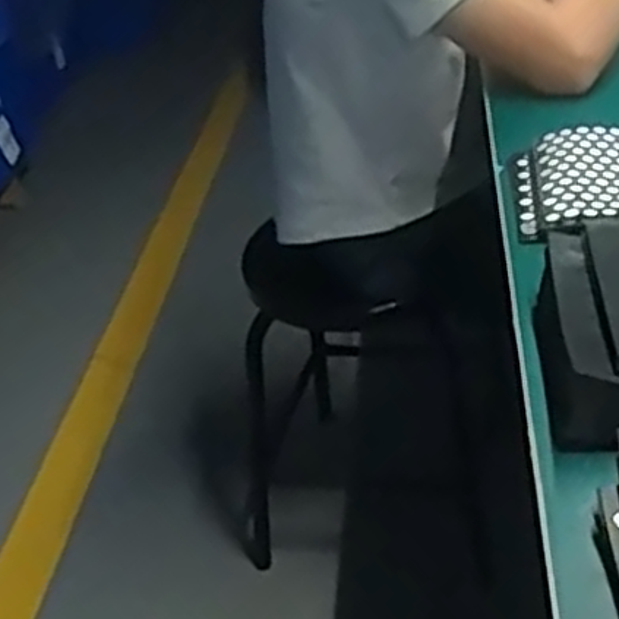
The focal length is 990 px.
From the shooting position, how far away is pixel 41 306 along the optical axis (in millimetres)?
2235

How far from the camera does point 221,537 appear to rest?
1500 mm

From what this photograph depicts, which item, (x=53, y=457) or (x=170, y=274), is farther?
(x=170, y=274)

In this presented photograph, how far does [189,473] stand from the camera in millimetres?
1591

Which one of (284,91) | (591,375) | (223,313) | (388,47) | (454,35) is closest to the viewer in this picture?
(591,375)

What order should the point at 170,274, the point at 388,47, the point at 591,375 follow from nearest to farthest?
the point at 591,375 → the point at 388,47 → the point at 170,274

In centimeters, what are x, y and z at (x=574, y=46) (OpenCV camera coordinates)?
(22.4, -22.3, 81.4)

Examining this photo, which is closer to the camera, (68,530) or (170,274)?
(68,530)

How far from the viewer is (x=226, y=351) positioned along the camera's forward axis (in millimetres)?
1724

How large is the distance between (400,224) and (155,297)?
963 mm

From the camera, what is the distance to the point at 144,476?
1.609 m

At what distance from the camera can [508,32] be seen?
2.726 ft

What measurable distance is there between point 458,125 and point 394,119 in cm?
6.9

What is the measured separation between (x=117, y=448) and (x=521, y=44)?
1075 mm

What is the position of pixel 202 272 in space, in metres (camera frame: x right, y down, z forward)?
(-0.206, -0.073, 1.982)

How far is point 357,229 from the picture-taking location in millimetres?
1122

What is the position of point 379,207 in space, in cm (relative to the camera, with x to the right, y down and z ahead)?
(8.0, -11.5, 110.5)

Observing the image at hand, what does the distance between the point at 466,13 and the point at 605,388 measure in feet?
1.614

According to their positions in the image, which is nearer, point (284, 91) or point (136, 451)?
point (284, 91)

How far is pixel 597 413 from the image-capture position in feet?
1.522

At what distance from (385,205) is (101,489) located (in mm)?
755

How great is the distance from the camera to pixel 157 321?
192.9 cm

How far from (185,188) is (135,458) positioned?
0.828 meters
